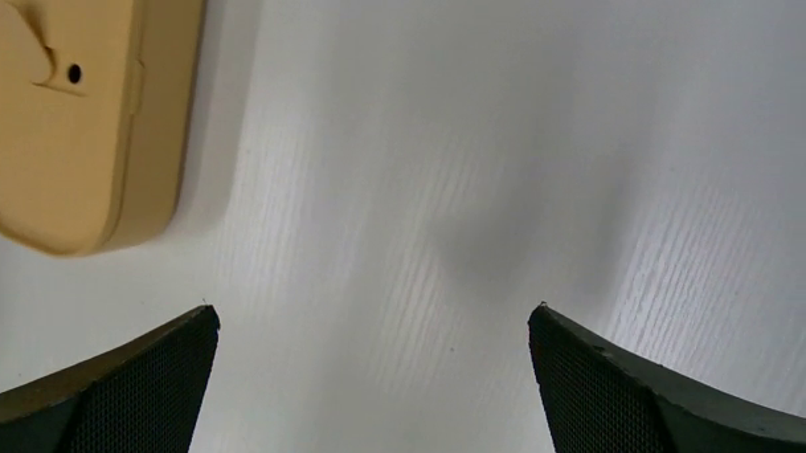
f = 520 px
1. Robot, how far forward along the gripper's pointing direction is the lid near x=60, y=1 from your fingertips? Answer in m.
0.169
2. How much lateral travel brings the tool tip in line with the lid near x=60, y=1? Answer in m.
left 0.151
